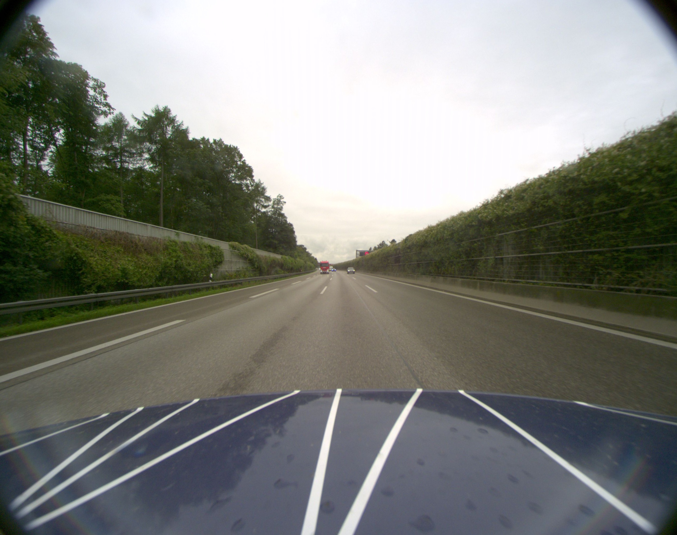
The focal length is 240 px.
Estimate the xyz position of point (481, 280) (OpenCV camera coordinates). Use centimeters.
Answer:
(723, 55, 1212)

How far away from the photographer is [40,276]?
8715 millimetres

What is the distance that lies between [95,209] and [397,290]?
33314 millimetres

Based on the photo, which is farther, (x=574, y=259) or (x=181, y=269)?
(x=181, y=269)

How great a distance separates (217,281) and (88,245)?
37.3ft

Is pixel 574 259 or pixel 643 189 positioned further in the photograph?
pixel 574 259

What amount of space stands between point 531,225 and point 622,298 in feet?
12.5

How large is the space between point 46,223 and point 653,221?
18.7 m

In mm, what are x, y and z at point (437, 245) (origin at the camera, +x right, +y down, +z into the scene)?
(7067, -1748, 17213)

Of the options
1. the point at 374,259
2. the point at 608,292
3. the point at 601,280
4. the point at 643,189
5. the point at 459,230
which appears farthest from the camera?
the point at 374,259

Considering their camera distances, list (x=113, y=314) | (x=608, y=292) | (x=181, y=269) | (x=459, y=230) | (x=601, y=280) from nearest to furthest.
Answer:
(x=608, y=292) → (x=601, y=280) → (x=113, y=314) → (x=459, y=230) → (x=181, y=269)

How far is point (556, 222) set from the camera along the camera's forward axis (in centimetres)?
797

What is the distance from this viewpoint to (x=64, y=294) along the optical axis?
983 cm

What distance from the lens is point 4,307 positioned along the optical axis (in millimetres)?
7696

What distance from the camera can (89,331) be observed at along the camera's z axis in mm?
7022

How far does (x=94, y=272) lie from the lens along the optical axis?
983 cm

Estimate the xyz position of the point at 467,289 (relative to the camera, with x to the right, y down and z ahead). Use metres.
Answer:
(6.51, 0.96, 12.10)

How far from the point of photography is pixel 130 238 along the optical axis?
1257 cm

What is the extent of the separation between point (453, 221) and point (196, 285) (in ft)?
60.5

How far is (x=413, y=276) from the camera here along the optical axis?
21.4 meters

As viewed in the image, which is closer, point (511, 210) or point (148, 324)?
point (148, 324)

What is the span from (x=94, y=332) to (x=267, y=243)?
184 ft

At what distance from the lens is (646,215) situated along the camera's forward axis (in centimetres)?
575
